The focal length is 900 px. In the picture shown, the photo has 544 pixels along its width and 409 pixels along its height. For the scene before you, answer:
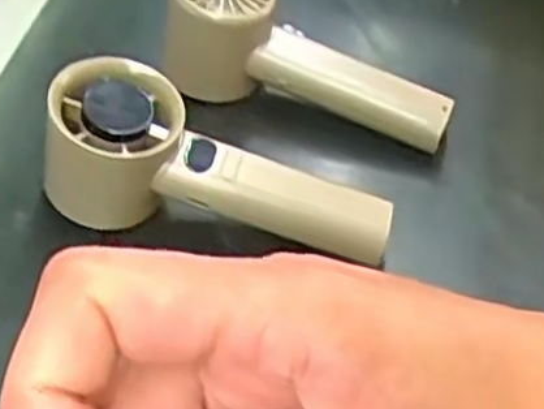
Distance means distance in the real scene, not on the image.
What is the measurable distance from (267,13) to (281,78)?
34 millimetres

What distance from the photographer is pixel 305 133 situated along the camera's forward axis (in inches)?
18.79

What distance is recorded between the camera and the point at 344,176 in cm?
47.8

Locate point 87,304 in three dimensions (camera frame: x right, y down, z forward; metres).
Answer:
(-0.030, 0.016, 0.150)

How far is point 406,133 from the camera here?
463 mm

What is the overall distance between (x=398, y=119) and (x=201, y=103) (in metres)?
0.104

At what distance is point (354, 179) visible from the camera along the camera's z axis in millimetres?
477

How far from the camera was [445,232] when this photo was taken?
1.467 feet

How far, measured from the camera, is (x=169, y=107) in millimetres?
409

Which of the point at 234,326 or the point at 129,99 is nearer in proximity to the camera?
the point at 234,326

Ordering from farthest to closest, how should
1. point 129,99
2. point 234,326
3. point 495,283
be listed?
1. point 495,283
2. point 129,99
3. point 234,326

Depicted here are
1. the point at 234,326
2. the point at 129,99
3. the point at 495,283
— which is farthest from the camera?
the point at 495,283

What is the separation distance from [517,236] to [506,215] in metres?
0.013

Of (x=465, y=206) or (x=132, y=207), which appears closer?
(x=132, y=207)

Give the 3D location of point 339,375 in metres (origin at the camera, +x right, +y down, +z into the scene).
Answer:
(0.011, 0.029, 0.152)

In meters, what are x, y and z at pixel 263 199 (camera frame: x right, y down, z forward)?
(-0.004, -0.002, 0.405)

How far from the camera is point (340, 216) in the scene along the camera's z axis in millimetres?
406

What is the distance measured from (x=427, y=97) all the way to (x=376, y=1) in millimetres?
171

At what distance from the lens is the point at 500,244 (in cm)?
44.4

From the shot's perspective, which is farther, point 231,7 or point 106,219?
point 231,7

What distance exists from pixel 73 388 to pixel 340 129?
0.334 meters

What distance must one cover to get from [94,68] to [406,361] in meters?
0.270

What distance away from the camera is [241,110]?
48.0 centimetres
